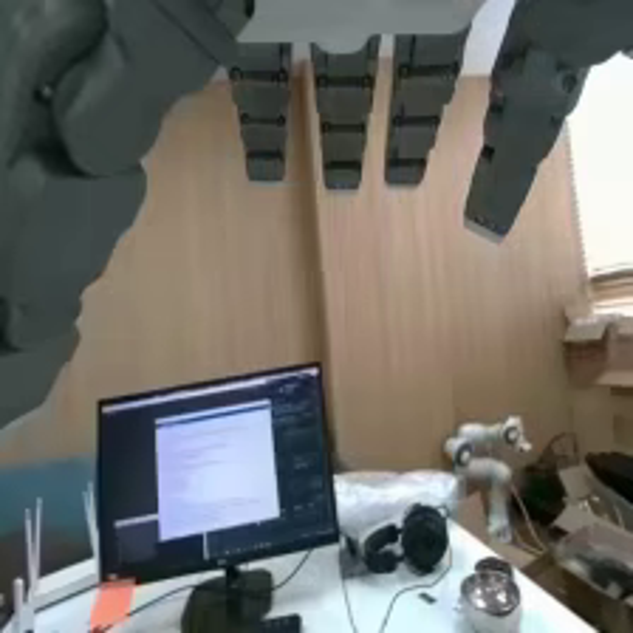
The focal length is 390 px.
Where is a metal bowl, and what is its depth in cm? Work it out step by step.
Location: (490, 600)
Edge pixels: (462, 601), (518, 601)
Span in the image = 518 - 462 = 56 px
Physical span ≈ 10.4 cm
Depth = focal length * physical span / span in the image = 390 * 10.4 / 56 = 72.4 cm
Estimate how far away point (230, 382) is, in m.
0.94
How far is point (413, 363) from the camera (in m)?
2.73
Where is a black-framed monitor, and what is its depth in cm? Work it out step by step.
Location: (230, 473)
Edge pixels: (96, 491), (329, 465)
Span in the image = sqrt((329 - 96)^2 + (491 - 465)^2) = 234 px
Physical span ≈ 54.1 cm
Depth = focal length * physical span / span in the image = 390 * 54.1 / 234 = 90.2 cm
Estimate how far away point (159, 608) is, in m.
0.92
